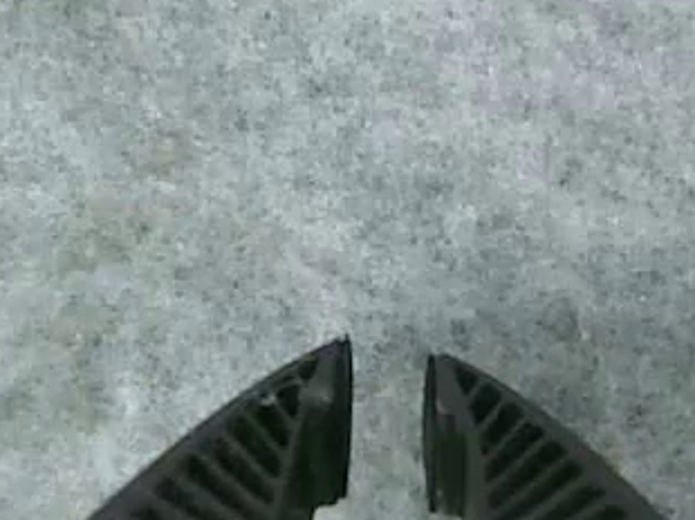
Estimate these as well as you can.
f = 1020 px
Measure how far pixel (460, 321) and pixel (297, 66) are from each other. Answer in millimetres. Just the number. 46
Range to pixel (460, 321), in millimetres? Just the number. 146
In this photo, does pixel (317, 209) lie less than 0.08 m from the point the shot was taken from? no
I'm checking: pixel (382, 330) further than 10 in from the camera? no
